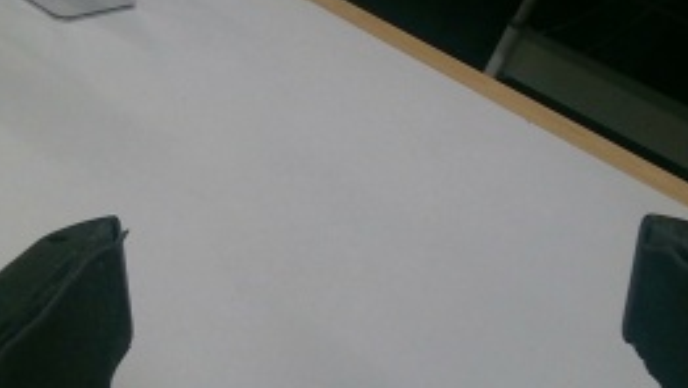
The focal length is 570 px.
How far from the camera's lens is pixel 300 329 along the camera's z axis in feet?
0.668

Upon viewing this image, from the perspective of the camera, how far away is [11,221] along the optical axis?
19.8 centimetres

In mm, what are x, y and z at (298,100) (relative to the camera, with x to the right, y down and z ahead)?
(-27, -54, 330)

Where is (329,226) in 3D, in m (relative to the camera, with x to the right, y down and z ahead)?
(-0.007, 0.015, 0.253)

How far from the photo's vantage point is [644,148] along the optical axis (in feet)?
5.534

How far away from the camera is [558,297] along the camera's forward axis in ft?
0.878

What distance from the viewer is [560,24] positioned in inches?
63.81

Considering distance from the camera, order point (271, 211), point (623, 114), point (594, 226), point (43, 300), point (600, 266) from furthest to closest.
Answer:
1. point (623, 114)
2. point (594, 226)
3. point (600, 266)
4. point (271, 211)
5. point (43, 300)

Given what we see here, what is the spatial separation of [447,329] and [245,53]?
0.710 ft

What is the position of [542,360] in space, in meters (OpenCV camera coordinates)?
(0.080, 0.067, 0.232)

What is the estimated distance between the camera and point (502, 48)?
1657 millimetres

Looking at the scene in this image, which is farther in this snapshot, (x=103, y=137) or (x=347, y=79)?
(x=347, y=79)

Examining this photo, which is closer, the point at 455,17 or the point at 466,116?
the point at 466,116

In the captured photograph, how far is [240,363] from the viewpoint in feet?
0.605

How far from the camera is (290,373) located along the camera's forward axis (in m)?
0.188

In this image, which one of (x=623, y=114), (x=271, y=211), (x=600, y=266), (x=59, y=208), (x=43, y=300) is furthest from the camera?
(x=623, y=114)

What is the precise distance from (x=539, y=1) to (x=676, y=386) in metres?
1.684

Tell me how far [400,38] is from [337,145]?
0.797 feet

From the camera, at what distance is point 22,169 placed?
8.60 inches

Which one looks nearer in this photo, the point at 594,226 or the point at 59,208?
the point at 59,208

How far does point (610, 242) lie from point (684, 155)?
5.065 feet

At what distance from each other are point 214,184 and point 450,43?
1.582 metres

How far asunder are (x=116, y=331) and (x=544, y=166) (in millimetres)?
330
